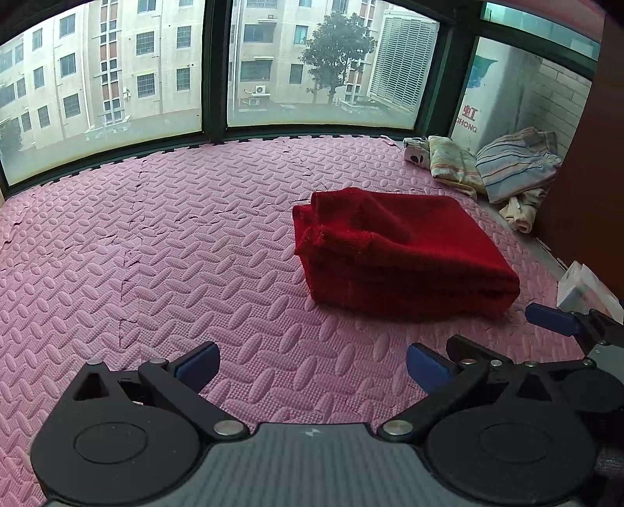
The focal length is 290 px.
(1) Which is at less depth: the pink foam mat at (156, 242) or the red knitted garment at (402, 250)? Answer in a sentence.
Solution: In the depth comparison of the pink foam mat at (156, 242) and the red knitted garment at (402, 250), the closer one is the red knitted garment.
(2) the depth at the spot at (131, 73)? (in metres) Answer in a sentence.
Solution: Relative to the camera, the spot at (131, 73) sits at a depth of 0.400 meters.
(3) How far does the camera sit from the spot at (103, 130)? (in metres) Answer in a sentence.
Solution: From the viewpoint of this photo, the spot at (103, 130) is 0.456 meters away.
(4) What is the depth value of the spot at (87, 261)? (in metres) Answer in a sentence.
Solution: Along the camera's viewing axis, the spot at (87, 261) is 0.283 meters out.
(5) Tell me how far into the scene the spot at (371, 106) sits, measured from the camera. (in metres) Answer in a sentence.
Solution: The distance between the lens and the spot at (371, 106) is 0.683 meters.
